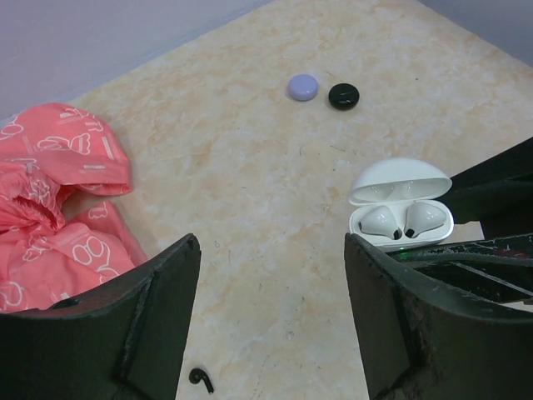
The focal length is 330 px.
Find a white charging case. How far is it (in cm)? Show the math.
Pixel: (395, 182)
Edges: (397, 159), (402, 248)
Apparent size = √((402 − 397)² + (248 − 159)²) = 89 px
Real size ≈ 4.2 cm
Distance = focal length × real size ÷ apparent size = 330 × 4.2 ÷ 89 = 15.6 cm
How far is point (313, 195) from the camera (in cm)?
45.6
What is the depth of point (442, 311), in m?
0.064
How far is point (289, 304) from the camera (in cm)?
38.9
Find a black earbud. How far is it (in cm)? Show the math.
Pixel: (196, 375)
Edges: (190, 372), (211, 385)
Apparent size = √((211 − 190)² + (385 − 372)²) = 25 px
Real size ≈ 2.7 cm
Distance = focal length × real size ÷ apparent size = 330 × 2.7 ÷ 25 = 35.6 cm
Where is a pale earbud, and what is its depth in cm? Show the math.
Pixel: (380, 222)
Edges: (366, 233), (395, 219)
Apparent size = √((395 − 366)² + (233 − 219)²) = 32 px
Real size ≈ 1.4 cm
Distance = focal length × real size ÷ apparent size = 330 × 1.4 ÷ 32 = 14.4 cm
